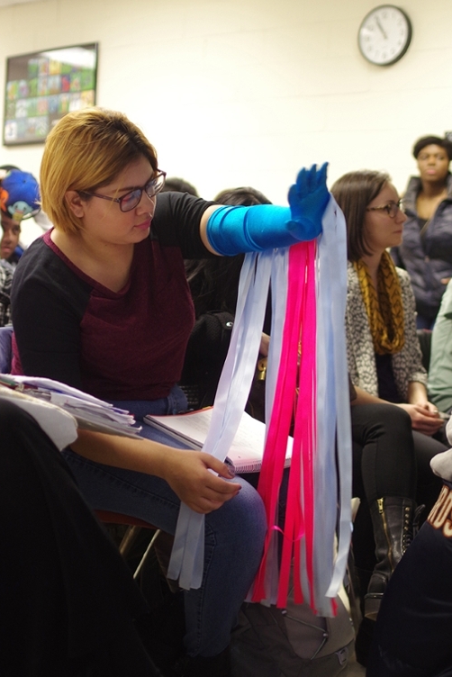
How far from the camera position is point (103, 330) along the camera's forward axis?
1.57m

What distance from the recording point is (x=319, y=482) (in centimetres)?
151

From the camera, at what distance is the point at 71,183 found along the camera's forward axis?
5.13 ft

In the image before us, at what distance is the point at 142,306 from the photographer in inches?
64.1

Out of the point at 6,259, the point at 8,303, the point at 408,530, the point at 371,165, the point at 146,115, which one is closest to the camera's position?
the point at 408,530

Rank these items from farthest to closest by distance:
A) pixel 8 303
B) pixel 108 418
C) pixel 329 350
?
1. pixel 8 303
2. pixel 329 350
3. pixel 108 418

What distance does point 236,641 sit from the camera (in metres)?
1.62

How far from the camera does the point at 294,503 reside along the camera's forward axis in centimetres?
154

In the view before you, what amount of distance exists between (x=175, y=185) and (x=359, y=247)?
824 mm

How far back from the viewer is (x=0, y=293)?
2524 mm

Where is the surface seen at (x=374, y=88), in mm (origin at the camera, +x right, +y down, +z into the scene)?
(878, -1481, 5107)

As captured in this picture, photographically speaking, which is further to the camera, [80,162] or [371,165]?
[371,165]

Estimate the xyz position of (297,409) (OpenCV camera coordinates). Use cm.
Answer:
(13, 13, 155)

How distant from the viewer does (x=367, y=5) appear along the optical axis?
5.09 metres

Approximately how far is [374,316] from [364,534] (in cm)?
63

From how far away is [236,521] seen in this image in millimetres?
1474

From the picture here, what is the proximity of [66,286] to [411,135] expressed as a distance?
3.83 m

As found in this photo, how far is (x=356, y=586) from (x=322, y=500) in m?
0.71

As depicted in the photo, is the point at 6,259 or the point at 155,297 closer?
the point at 155,297

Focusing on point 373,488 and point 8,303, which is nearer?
point 373,488

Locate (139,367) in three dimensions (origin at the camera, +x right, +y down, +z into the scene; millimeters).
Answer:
(-165, 56, 1627)

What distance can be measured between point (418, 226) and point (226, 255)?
2958mm

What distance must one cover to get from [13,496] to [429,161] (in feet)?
12.5
